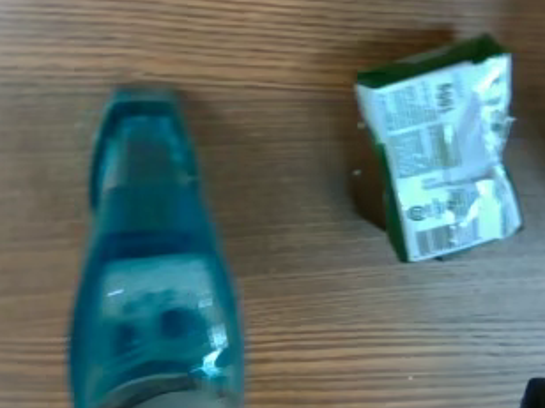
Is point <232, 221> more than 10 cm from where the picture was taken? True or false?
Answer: True
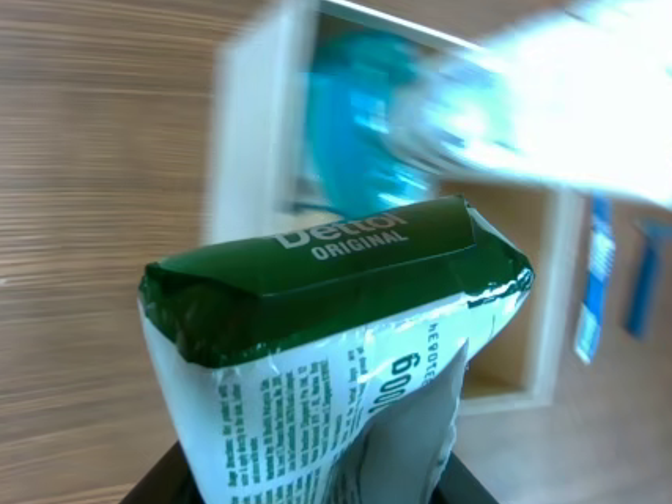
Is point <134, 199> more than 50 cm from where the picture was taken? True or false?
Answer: False
